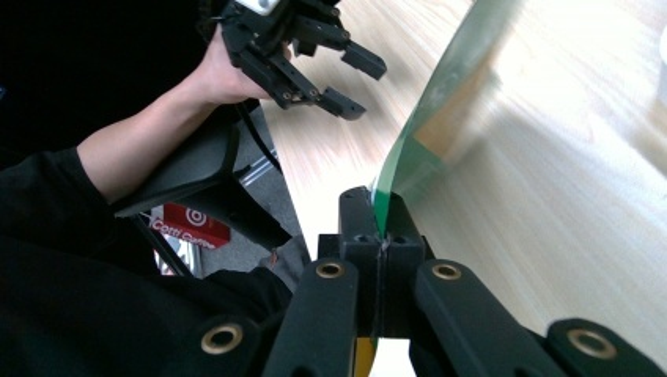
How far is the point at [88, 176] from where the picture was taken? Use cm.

around 42.4 cm

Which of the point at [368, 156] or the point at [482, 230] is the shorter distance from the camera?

the point at [482, 230]

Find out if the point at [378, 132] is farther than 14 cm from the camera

yes

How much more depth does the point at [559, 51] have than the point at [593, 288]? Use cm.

around 6.6 cm

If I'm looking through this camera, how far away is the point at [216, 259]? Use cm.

around 138.0 cm

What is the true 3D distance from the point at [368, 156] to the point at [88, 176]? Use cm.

around 35.2 cm

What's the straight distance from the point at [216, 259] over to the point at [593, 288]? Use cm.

around 135.2 cm

